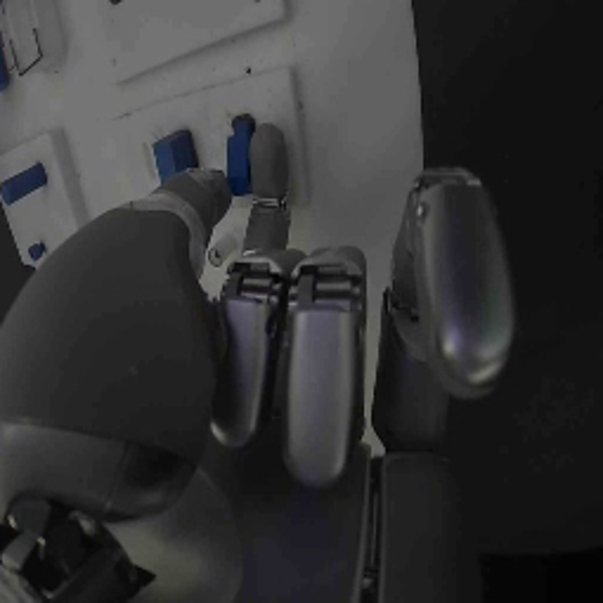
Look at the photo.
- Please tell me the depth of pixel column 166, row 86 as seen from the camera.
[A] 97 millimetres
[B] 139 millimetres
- [B]
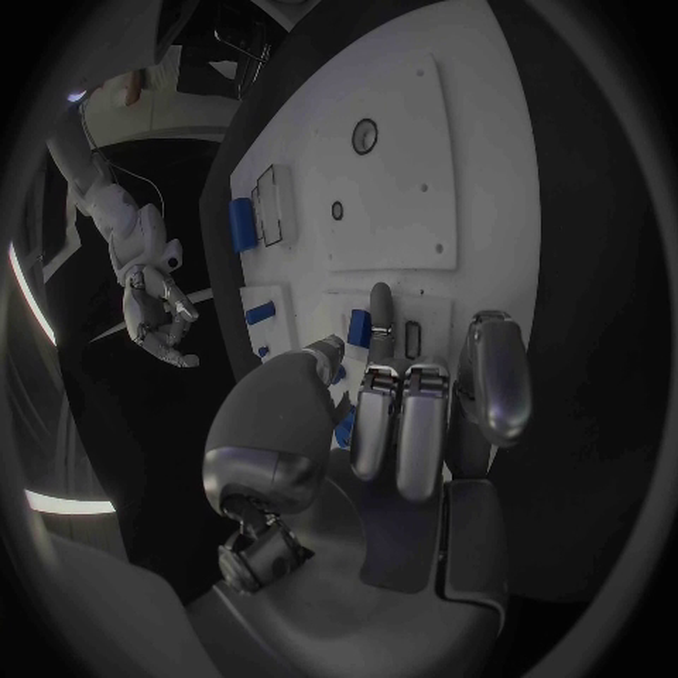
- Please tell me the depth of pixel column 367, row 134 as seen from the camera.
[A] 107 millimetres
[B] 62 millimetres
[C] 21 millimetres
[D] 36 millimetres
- [A]
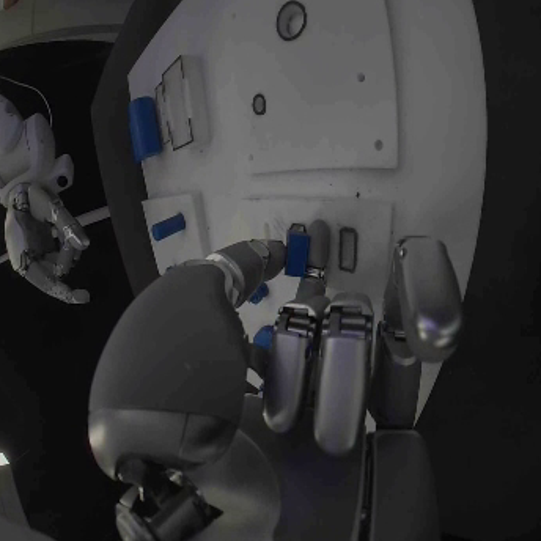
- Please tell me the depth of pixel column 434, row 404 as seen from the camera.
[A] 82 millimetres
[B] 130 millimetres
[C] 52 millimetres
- [B]
